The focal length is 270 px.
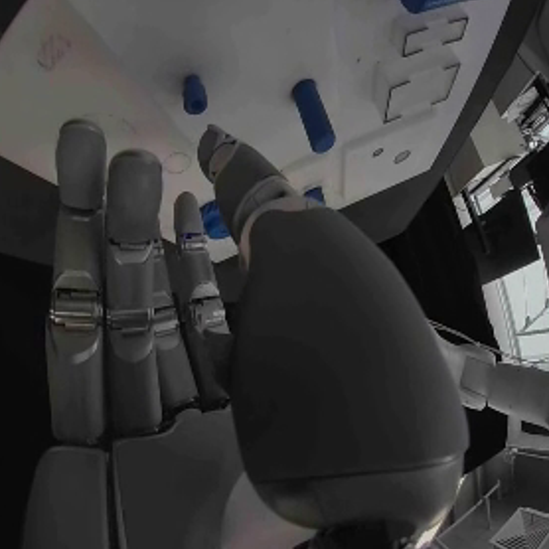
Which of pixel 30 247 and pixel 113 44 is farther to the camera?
pixel 30 247

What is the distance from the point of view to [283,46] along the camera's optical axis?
12.0cm

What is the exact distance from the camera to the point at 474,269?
4.135 ft

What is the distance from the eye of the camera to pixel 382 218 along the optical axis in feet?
1.749

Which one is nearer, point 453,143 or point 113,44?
point 113,44

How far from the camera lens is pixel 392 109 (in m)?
0.185

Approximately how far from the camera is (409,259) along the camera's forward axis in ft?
4.576

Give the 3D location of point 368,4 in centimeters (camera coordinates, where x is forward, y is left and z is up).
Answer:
(12.1, -5.9, 12.6)

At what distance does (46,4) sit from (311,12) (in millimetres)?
126

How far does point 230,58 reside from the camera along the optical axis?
11.7cm

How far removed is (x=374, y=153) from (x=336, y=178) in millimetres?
50

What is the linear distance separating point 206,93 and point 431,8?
0.124 meters

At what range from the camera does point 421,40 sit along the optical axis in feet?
0.448

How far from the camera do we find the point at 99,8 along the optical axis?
0.226ft

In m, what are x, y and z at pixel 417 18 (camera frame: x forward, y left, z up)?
(0.132, -0.100, 0.134)

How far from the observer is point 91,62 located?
0.096 meters

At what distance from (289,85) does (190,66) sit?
6.3 centimetres

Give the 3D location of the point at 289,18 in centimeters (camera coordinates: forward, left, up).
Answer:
(10.7, -1.0, 10.0)

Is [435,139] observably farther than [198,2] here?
Yes

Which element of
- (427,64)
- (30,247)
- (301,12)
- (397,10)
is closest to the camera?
(301,12)

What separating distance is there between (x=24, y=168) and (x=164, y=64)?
127mm

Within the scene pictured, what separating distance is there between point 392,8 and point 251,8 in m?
0.097

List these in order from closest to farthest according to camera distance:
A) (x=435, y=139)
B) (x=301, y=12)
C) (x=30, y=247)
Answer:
(x=301, y=12)
(x=30, y=247)
(x=435, y=139)
